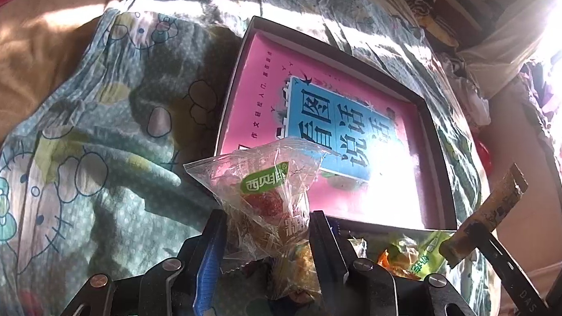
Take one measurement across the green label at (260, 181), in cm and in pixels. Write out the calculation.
Actual span ≈ 2.0 cm
Edges: (240, 189), (287, 171)
Span in pixels = √((287 − 240)² + (189 − 171)²) = 50 px
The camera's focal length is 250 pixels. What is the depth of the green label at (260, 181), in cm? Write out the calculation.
Depth = focal length × actual span / span in pixels = 250 × 2.0 / 50 = 10.0 cm
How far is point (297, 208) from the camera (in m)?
0.105
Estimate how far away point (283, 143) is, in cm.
10.4
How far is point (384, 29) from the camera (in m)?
0.533
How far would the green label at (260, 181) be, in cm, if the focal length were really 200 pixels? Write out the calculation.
Depth = focal length × actual span / span in pixels = 200 × 2.0 / 50 = 8.0 cm
